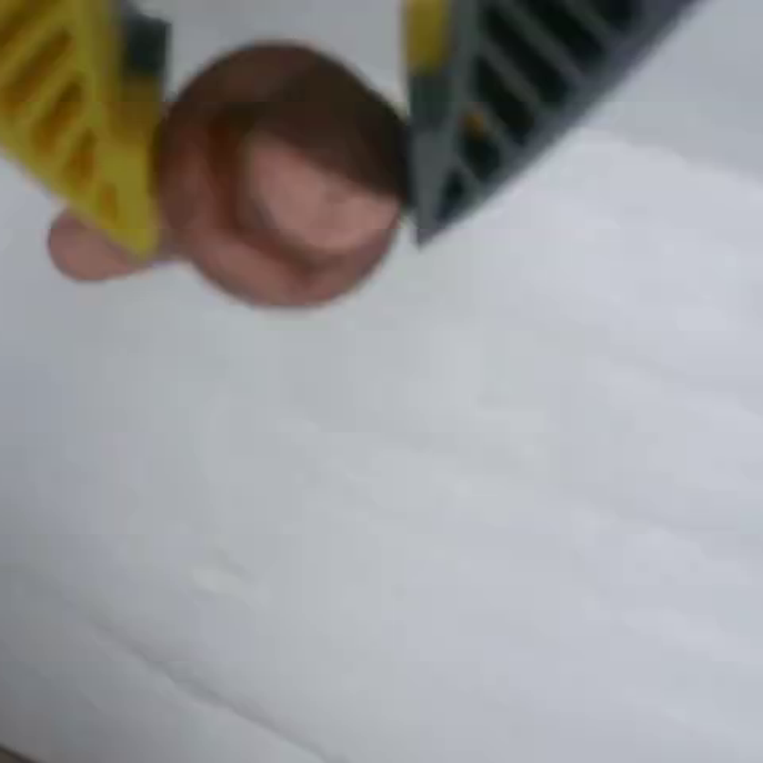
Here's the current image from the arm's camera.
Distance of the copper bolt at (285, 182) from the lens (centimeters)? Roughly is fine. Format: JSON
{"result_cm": 9}
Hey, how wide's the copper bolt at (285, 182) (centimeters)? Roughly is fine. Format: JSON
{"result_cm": 3}
